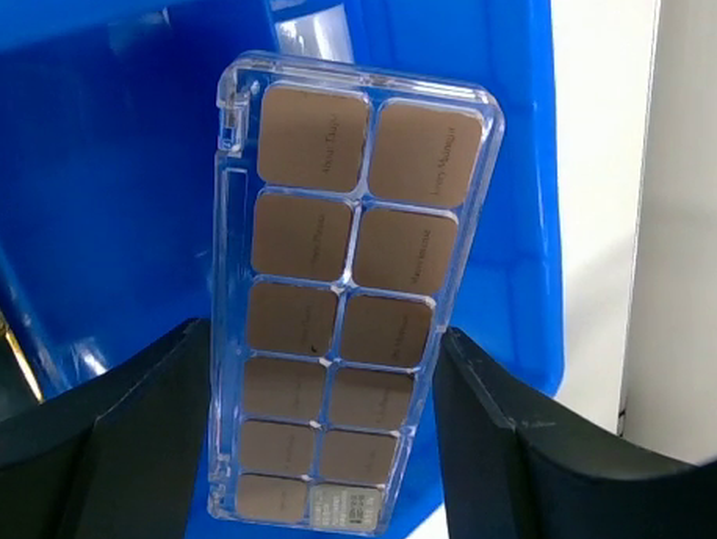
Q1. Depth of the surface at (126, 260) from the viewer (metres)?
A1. 0.205m

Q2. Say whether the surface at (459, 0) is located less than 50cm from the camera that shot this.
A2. yes

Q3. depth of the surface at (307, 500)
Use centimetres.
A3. 16.1cm

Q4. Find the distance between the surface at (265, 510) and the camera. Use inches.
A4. 6.3in

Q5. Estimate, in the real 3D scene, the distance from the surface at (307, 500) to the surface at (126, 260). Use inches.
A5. 4.0in

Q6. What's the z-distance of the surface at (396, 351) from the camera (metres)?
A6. 0.121m

